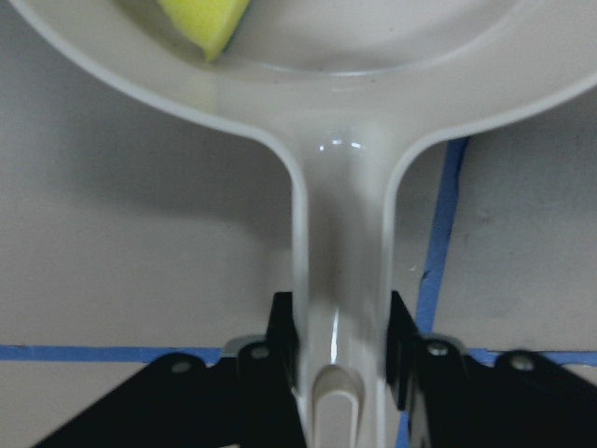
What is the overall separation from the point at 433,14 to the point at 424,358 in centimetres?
13.6

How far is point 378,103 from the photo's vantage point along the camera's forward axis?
162 mm

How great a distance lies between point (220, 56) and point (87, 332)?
147 mm

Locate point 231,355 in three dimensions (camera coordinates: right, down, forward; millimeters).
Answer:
(-18, 33, 107)

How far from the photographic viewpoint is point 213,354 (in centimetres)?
21.9

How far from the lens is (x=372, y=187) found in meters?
0.155

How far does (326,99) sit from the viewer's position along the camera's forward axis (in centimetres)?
16.6

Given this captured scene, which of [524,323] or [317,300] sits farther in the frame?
[524,323]

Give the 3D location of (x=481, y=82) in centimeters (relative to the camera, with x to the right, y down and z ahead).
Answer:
(6.4, -5.0, 15.5)

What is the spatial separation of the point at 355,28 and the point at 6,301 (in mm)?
203

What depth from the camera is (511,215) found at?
0.671ft

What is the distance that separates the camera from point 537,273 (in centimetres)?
21.5

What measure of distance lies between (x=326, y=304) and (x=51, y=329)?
0.144m

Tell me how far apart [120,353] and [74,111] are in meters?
0.118

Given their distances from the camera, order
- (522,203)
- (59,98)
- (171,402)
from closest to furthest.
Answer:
(171,402)
(59,98)
(522,203)

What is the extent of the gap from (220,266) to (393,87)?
0.111m

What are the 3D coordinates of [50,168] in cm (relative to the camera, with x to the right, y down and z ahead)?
(-11.0, -2.4, 18.9)

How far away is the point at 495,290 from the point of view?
0.216 m

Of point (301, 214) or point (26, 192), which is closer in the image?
point (301, 214)

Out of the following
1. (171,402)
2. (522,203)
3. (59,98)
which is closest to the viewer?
(171,402)

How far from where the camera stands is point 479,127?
0.443 ft

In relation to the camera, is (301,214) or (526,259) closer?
(301,214)

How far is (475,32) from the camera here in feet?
0.564
